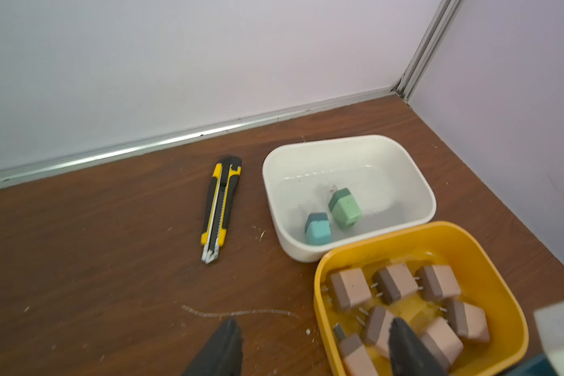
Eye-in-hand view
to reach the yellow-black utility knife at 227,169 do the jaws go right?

No

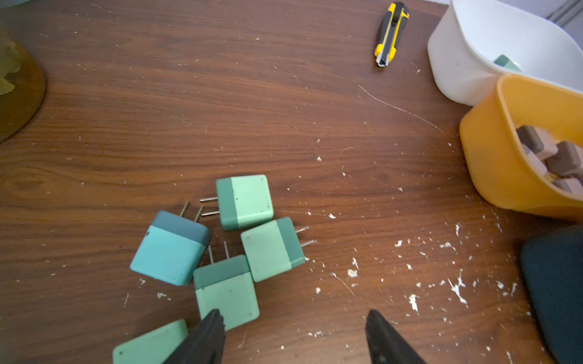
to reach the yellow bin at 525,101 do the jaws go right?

Yes

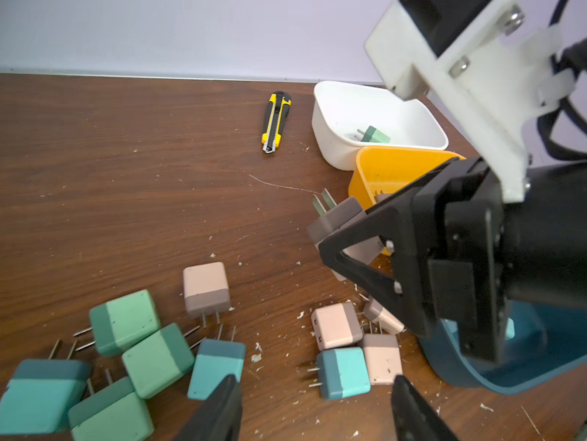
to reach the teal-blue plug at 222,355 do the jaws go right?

No

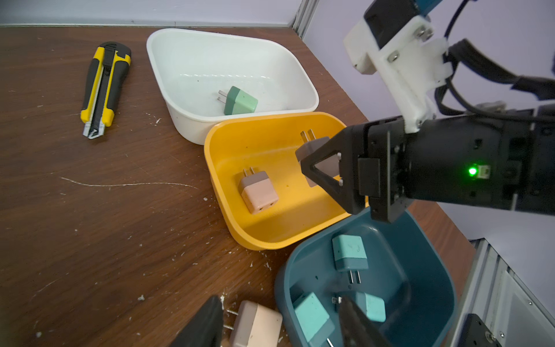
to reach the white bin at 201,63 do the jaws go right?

No

